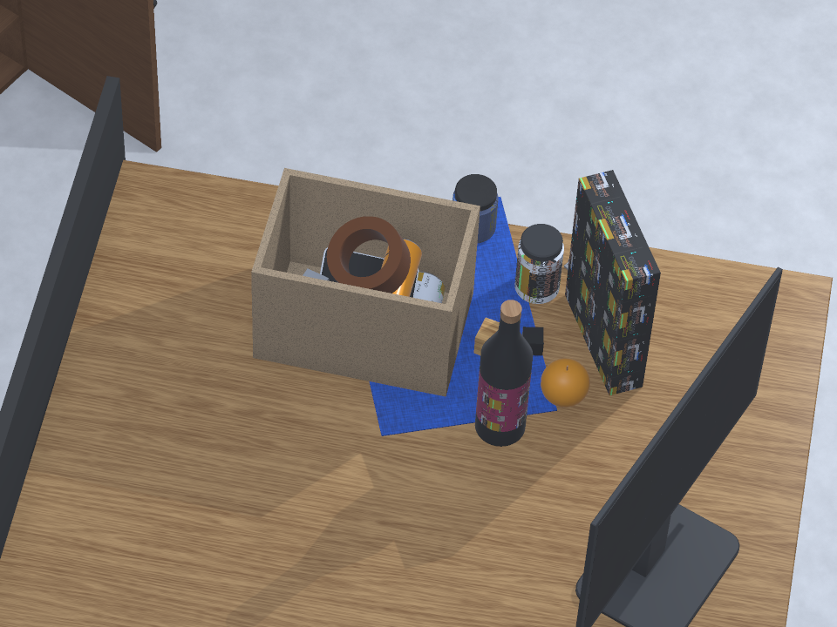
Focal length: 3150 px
(1) Camera distance of the jar at <539, 264>?
1: 4.77 m
2: 2.88 m
3: 1.74 m
4: 1.05 m
Solution: 1
(2) Estimate the distance from the camera to the bottle at <504, 380>.
1: 9.36 m
2: 4.56 m
Solution: 2
(3) If you measured straight from the bottle at <504, 380> to the box at <611, 282> with a ruler, what would you get?
1: 0.22 m
2: 0.44 m
Solution: 1
